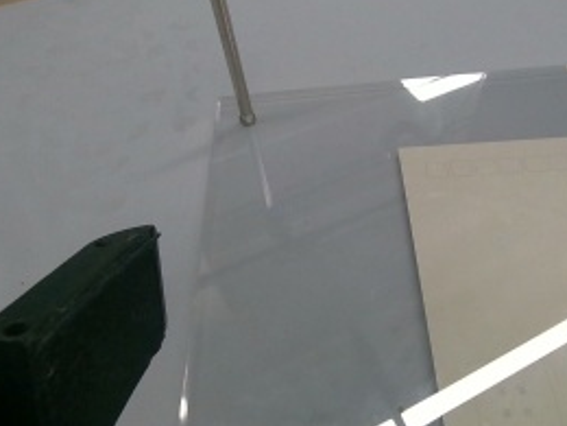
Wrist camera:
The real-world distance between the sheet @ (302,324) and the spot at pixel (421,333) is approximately 4 cm.
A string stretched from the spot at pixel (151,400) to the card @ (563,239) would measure 15 cm.
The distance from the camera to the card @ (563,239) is 16 cm.
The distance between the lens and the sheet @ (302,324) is 16 cm.
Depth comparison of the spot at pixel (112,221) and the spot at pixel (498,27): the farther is the spot at pixel (498,27).
